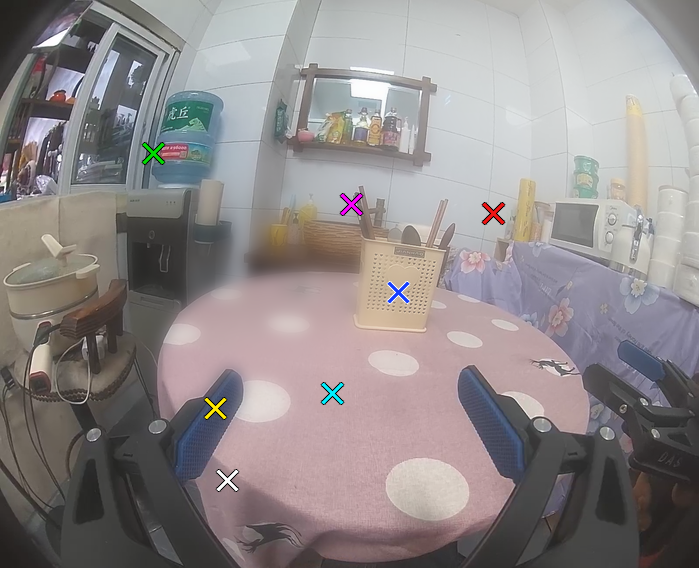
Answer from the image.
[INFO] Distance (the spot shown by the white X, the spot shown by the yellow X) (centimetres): 13.7
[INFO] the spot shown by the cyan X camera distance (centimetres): 28.3
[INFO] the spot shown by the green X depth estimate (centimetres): 81.4
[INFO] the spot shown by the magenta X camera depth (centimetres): 140.2
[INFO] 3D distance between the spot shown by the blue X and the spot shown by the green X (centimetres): 117.6
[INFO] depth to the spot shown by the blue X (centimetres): 45.0
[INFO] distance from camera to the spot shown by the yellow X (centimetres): 8.3
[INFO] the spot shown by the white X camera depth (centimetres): 15.6
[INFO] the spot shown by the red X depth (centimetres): 138.8
